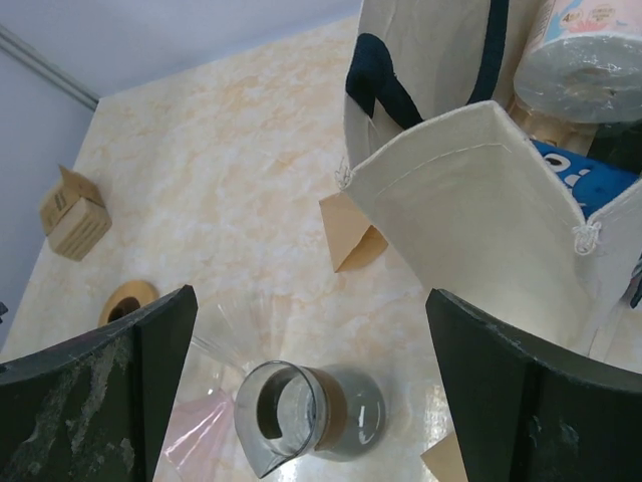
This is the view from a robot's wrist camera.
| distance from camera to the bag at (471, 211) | 0.23 meters |
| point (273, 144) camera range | 0.58 meters |
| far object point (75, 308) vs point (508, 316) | point (75, 308) |
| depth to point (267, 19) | 0.66 meters |
